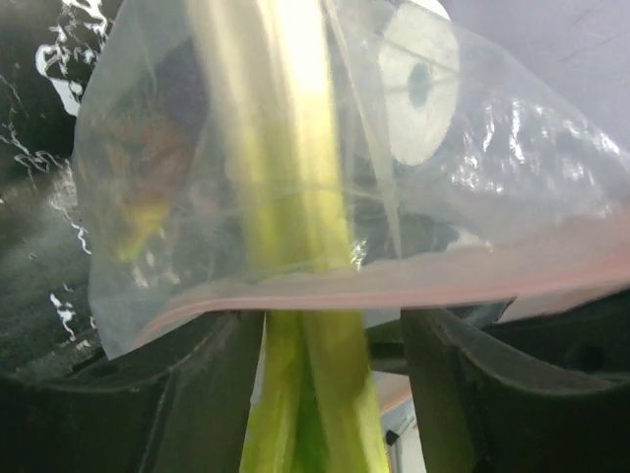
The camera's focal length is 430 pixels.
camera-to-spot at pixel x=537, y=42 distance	593 millimetres
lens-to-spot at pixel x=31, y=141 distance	307 millimetres
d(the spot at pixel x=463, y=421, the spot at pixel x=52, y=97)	342 millimetres
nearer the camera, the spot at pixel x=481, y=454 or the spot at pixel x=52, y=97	the spot at pixel x=481, y=454
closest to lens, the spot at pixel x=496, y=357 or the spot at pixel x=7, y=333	the spot at pixel x=496, y=357
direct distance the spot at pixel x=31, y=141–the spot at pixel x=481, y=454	345 millimetres
